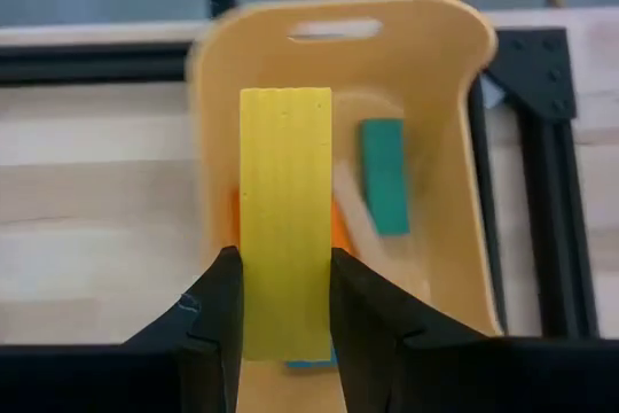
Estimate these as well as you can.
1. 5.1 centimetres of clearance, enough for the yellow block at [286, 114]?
Yes
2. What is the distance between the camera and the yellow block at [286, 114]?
~0.089 metres
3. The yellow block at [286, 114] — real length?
~0.067 metres
